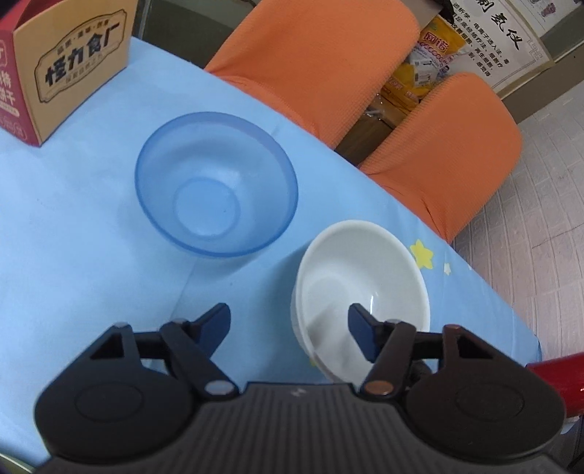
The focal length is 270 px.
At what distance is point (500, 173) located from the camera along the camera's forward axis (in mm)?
606

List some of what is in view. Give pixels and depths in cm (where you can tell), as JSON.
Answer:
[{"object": "clear blue bowl", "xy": [215, 182]}, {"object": "red flask", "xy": [555, 379]}, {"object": "snack carton", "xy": [62, 66]}, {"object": "white bowl", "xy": [360, 277], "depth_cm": 20.5}]

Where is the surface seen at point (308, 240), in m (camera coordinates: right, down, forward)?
(0.005, -0.001, 0.210)

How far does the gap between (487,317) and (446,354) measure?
1.124 feet

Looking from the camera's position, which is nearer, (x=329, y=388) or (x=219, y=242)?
(x=329, y=388)

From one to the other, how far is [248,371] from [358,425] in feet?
0.406

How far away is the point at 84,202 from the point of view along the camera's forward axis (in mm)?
134

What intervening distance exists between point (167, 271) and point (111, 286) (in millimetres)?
38

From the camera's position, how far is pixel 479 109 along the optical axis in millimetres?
517

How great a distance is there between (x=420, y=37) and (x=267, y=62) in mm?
574

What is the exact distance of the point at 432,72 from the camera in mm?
737

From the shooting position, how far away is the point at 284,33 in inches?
18.93

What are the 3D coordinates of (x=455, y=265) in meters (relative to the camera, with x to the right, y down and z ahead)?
(0.198, 0.029, 0.310)

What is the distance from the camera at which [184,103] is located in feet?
0.645

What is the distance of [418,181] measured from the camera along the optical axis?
686 millimetres

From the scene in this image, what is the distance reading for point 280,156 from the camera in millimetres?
173

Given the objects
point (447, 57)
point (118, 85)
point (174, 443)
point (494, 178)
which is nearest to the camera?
point (174, 443)

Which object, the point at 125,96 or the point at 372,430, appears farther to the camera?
the point at 125,96
